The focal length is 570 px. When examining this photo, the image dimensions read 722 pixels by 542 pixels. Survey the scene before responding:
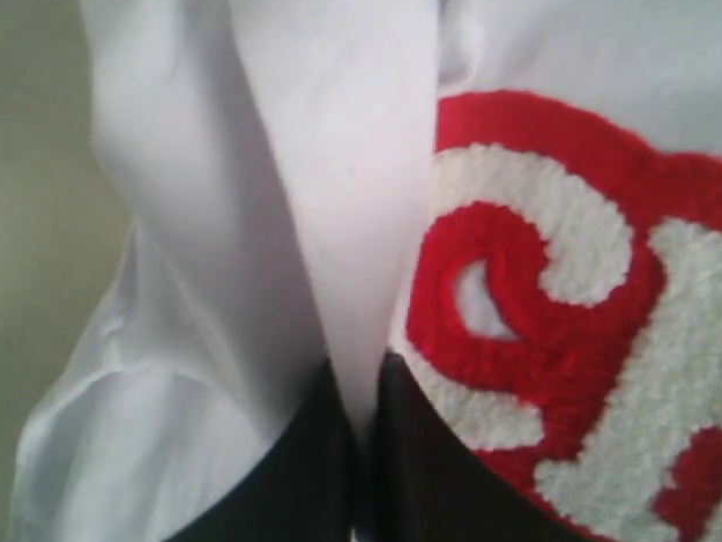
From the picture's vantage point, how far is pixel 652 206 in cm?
10.5

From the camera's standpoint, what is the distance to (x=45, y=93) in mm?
169

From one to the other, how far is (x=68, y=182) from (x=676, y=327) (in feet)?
0.53

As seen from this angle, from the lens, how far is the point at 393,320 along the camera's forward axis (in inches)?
4.97

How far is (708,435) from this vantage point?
105mm

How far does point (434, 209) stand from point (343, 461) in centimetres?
5.8

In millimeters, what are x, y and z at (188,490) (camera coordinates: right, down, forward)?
(-45, 57, 152)

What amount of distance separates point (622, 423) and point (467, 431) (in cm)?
3.0

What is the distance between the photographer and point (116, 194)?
0.16 metres

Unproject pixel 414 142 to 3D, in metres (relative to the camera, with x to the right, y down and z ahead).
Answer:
(0.011, -0.027, 0.121)

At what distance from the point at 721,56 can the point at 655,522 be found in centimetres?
8.6

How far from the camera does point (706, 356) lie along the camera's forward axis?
0.10 m

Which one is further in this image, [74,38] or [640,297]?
[74,38]

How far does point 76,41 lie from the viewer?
162mm

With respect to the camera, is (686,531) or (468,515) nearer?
(468,515)

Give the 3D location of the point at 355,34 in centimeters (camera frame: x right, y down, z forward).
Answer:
(-0.1, -5.2, 12.2)

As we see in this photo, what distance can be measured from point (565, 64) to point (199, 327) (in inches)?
4.14

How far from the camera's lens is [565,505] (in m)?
0.12

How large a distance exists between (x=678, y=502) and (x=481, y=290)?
0.05 meters

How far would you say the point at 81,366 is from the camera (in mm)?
160

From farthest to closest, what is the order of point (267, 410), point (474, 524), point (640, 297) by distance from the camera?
point (267, 410), point (640, 297), point (474, 524)

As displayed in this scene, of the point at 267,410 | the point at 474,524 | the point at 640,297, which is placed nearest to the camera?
the point at 474,524
